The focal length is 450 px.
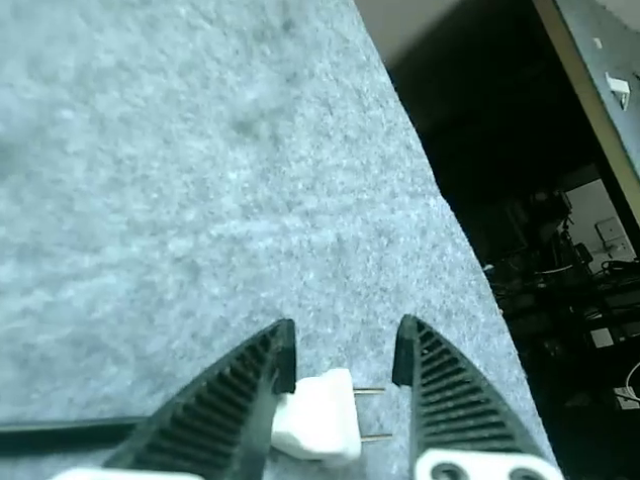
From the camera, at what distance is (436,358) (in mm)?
109

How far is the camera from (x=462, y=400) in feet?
0.31

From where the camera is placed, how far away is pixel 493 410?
0.09m

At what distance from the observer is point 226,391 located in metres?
0.10

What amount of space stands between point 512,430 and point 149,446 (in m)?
0.07

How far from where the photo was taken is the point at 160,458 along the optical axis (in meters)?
0.08

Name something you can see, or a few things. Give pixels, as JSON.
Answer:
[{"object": "white two-prong plug", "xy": [314, 415]}]

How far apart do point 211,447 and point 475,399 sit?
2.10 inches

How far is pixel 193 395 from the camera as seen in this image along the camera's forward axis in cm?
9.4

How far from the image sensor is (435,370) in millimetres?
104

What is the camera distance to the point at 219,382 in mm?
100

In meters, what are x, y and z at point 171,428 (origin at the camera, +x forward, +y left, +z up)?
(0.085, 0.027, -0.035)

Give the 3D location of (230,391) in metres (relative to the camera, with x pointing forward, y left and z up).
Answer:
(0.098, 0.019, -0.032)
